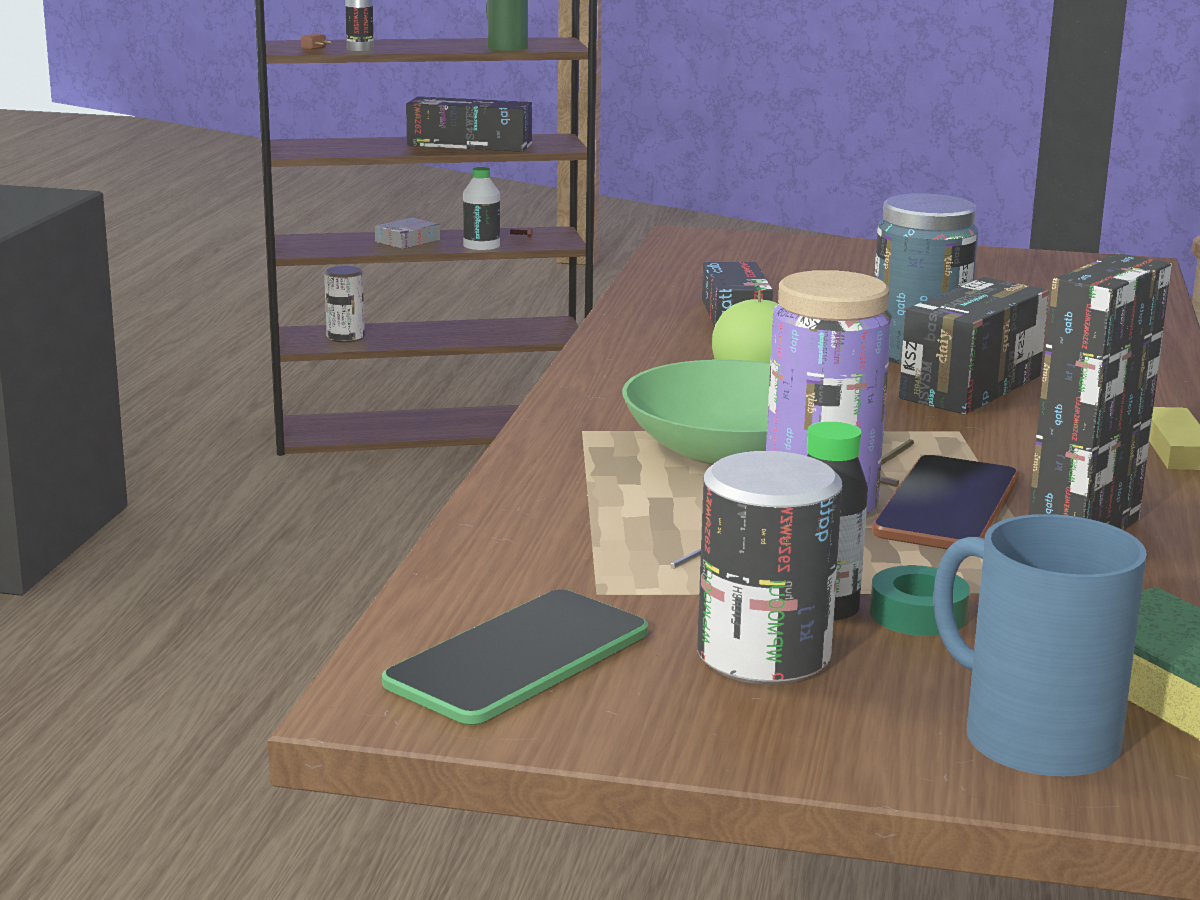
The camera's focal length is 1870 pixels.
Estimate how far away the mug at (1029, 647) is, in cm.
95.0
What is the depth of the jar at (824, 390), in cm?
119.3
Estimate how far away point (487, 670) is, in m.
1.002
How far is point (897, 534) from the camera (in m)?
1.192
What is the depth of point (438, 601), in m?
1.101
